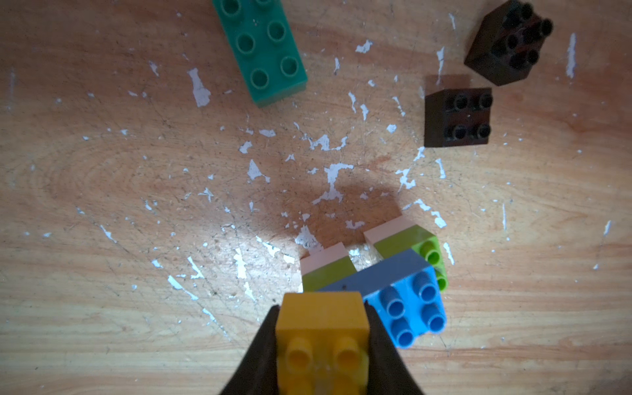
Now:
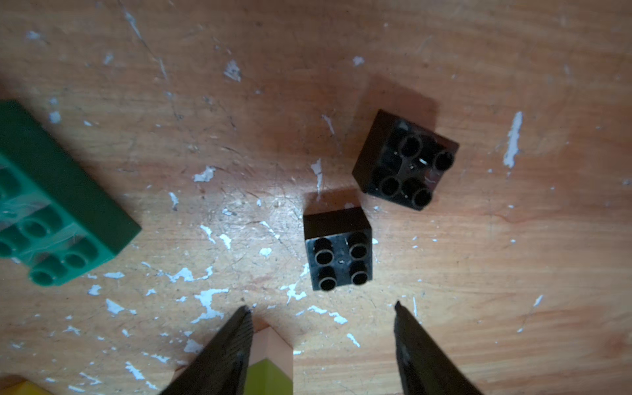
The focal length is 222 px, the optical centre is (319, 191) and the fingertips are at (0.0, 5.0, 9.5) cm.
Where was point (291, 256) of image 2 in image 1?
[410, 137]
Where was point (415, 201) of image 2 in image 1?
[529, 59]
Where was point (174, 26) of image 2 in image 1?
out of view
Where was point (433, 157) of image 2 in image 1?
[539, 26]
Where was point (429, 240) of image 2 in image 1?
[516, 138]
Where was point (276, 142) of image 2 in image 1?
[416, 29]
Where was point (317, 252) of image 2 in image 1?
[457, 97]
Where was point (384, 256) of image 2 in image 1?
[481, 149]
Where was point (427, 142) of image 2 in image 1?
[534, 15]
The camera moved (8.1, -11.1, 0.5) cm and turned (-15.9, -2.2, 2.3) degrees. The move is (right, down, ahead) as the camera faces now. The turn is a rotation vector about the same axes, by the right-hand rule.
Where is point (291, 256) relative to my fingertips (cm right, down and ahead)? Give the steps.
Match in image 1: (410, 137)
Lens distortion: small
Without the rotation = (410, 137) rotated by (15.9, 2.2, -2.3) degrees = (428, 59)
Shift in y = 59 - 256 = -197 px
Pixels from centre = 59 - 191 = -132 px
Depth = (focal length · move down - pixels from centre · move ahead) / shift = (222 · (-11.1) - (-132) · 0.5) / (-197) = (-2464.2 - (-66)) / (-197) = -2398.2 / (-197) = 12.2 cm
Right of the camera ≈ -1.5 cm
Down from the camera ≈ 3.3 cm
From the fingertips = (right, down, depth) - fingertips = (-1.5, 3.3, 12.2) - (0.0, 5.0, 9.5) = (-1.5, -1.7, 2.7) cm
Between the fingers? no
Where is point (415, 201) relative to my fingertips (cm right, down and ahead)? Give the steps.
Match in image 1: (529, 59)
Lens distortion: small
Without the rotation = (529, 59) rotated by (15.9, 2.2, -2.3) degrees = (597, -66)
Shift in y = -66 - 201 = -267 px
Pixels from centre = -66 - 191 = -257 px
Depth = (focal length · move down - pixels from centre · move ahead) / shift = (222 · (-11.1) - (-257) · 0.5) / (-267) = (-2464.2 - (-128.5)) / (-267) = -2335.7 / (-267) = 8.7 cm
Right of the camera = (x - centre x) · depth / focal length = (415 - 319) · 8.7 / 222 = 3.8 cm
Down from the camera = (y - centre y) · depth / focal length = (201 - 191) · 8.7 / 222 = 0.4 cm
From the fingertips = (right, down, depth) - fingertips = (3.8, 0.4, 8.7) - (0.0, 5.0, 9.5) = (3.8, -4.6, -0.8) cm
Between the fingers? no
